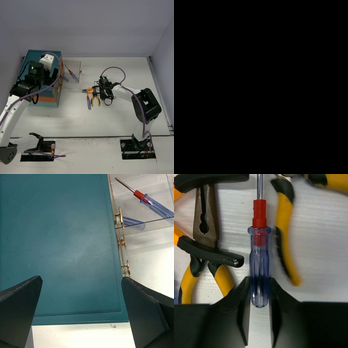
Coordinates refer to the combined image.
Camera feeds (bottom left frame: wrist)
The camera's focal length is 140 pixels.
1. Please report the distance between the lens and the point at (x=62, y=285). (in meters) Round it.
approximately 0.23 meters
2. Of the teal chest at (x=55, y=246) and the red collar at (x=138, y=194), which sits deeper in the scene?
the red collar
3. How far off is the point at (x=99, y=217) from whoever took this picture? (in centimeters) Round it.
approximately 23 centimeters
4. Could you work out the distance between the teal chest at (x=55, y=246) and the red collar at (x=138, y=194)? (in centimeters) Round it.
approximately 25 centimeters
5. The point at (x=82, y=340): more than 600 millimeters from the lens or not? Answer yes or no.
no
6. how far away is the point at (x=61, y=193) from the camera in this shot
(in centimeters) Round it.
approximately 26 centimeters
